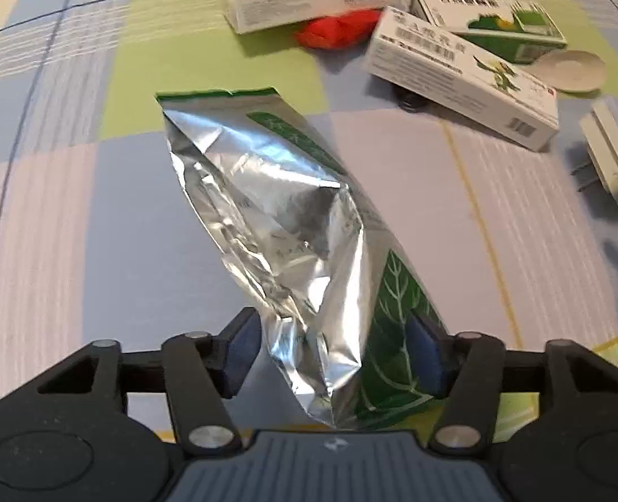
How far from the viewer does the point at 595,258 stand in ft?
0.696

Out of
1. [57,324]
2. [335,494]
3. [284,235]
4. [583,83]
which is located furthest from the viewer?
[583,83]

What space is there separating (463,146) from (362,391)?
173 mm

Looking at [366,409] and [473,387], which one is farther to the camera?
[366,409]

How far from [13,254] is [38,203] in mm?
36

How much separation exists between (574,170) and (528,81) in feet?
0.220

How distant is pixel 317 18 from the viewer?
255 millimetres

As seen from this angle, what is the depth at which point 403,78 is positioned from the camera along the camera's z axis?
0.227 meters

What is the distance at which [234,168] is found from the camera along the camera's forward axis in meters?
0.154

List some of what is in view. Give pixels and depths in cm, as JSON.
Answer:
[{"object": "silver foil pouch", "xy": [281, 216], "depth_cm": 15.2}]

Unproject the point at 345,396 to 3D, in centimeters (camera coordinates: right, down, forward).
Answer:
(1.1, 4.7, 13.0)

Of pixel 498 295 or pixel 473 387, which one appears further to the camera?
pixel 498 295

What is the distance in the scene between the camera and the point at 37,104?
25.2 centimetres

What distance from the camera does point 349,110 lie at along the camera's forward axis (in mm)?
249

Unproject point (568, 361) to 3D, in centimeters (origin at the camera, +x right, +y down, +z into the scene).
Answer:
(5.9, 2.7, 8.2)

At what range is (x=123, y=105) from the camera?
0.250 metres

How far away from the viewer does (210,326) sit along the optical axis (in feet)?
0.649

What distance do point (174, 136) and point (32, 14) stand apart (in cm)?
31.1
